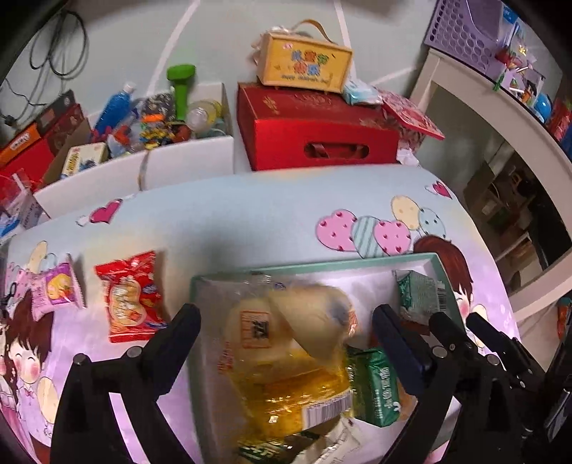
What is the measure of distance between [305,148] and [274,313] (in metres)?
0.32

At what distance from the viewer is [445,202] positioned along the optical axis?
336 mm

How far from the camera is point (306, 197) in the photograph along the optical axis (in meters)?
0.30

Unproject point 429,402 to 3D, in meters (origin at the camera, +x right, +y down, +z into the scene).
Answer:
(0.045, 0.049, 0.044)

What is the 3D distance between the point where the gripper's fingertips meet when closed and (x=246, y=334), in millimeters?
47

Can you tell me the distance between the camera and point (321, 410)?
0.396 ft

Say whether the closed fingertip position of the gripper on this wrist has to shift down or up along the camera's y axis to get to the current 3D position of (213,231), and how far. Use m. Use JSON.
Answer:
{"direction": "up", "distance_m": 0.051}

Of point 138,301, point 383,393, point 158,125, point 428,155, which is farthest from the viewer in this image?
point 428,155

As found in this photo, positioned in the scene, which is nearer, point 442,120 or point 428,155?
point 442,120

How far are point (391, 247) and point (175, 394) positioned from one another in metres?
0.31

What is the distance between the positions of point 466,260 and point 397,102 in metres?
0.45

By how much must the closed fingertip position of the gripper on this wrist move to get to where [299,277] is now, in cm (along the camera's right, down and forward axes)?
(1.5, -0.3, 8.6)

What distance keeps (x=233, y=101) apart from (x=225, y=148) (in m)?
0.30

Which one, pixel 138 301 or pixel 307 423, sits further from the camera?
pixel 138 301

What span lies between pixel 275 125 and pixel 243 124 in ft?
0.37

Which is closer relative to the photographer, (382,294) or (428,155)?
(382,294)

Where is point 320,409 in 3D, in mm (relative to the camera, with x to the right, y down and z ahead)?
(25, 115, 121)

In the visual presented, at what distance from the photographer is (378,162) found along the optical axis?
0.44m

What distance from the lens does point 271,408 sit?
115 mm

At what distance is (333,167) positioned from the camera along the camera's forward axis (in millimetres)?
348

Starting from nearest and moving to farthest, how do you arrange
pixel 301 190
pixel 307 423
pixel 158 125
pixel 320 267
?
pixel 307 423, pixel 320 267, pixel 301 190, pixel 158 125

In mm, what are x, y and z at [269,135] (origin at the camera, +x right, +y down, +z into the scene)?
(-27, -185, 337)

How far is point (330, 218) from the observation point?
0.926ft

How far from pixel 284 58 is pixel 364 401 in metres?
0.58

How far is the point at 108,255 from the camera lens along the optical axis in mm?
205

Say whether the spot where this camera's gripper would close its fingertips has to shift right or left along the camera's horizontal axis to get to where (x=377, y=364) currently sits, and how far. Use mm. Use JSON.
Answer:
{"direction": "right", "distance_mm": 74}

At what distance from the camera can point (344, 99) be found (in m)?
0.45
